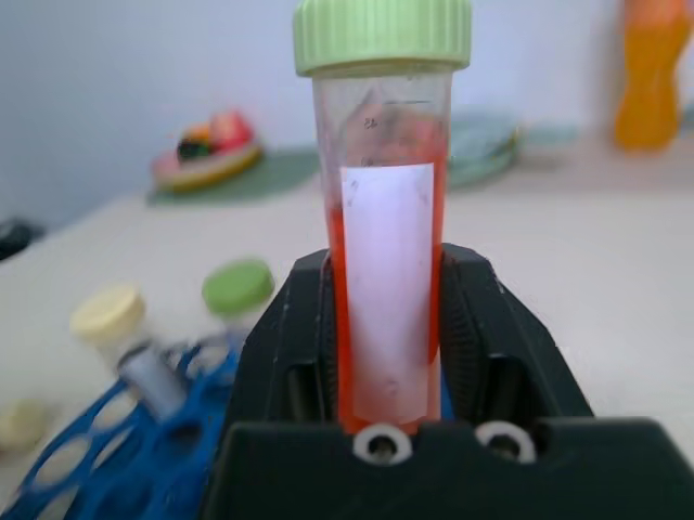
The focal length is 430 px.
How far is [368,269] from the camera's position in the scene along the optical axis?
0.086 metres

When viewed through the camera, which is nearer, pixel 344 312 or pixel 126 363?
pixel 344 312

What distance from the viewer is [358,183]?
82 mm

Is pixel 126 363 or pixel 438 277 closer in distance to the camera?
pixel 438 277

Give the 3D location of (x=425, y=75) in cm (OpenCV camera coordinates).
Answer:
(1.5, -3.2, 7.5)

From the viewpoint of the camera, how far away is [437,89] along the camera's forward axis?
0.077 meters

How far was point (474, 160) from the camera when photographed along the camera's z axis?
0.474m

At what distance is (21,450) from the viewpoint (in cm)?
29.5

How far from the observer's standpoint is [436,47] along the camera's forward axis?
7.0 centimetres

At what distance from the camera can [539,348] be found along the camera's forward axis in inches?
2.62

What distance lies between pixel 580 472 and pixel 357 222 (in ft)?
0.175

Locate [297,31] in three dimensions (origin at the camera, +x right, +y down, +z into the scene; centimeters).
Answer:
(-0.8, -4.0, 7.6)

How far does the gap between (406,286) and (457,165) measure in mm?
422

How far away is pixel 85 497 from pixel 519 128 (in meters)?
0.497

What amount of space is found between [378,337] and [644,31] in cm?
49.3

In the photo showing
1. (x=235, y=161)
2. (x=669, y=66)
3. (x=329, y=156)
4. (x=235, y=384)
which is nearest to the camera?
(x=235, y=384)

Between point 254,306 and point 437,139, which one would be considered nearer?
point 437,139

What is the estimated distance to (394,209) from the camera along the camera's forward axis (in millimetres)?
82

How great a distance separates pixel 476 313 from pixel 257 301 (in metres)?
0.143

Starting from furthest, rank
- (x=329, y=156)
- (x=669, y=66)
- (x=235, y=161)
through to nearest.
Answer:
(x=235, y=161) > (x=669, y=66) > (x=329, y=156)

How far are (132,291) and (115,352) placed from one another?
31 millimetres

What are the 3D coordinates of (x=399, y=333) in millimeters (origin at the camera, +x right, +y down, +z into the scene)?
(12, 15, 90)

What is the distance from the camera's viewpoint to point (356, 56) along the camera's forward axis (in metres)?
0.070
